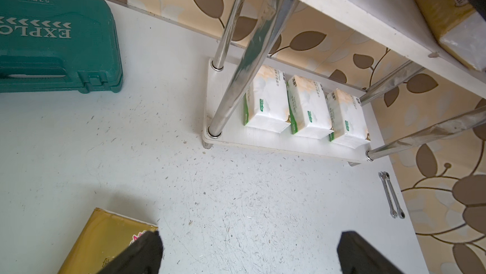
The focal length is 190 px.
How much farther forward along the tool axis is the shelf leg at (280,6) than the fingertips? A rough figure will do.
13 centimetres in the pointing direction.

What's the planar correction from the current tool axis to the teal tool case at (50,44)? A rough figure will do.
It's 33 centimetres left and 7 centimetres up in the gripper's frame.

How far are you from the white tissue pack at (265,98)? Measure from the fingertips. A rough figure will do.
Approximately 31 centimetres.

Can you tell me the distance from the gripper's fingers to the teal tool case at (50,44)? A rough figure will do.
The gap is 44 centimetres.

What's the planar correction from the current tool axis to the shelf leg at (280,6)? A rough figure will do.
Shift 3 centimetres right and 11 centimetres up.

